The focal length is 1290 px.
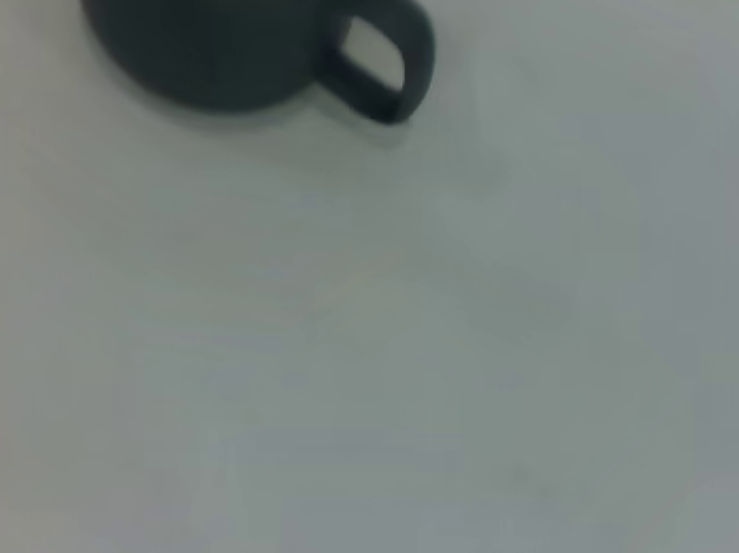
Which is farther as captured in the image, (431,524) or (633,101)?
(633,101)

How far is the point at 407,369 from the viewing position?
1.500 ft

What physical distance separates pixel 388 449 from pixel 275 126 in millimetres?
126

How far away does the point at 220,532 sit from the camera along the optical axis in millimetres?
423

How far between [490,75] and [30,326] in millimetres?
199

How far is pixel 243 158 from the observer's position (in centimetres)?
47.0

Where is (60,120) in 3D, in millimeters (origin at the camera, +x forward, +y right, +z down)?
(459, -107, -54)

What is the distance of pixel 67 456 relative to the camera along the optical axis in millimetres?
419

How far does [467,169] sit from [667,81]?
97mm

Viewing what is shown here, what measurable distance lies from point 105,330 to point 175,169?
65mm

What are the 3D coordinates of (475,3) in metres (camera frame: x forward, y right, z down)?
(0.516, 0.042, -0.106)

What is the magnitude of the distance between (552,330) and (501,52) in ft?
0.374

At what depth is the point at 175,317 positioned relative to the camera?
444 millimetres

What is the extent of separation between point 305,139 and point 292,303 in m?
0.064

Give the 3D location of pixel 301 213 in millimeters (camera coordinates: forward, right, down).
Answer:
(468, -24, -22)

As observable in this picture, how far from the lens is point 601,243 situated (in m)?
0.493

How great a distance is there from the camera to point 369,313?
46.1cm

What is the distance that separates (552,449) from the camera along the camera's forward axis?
1.509ft

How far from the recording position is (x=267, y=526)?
42.7 centimetres
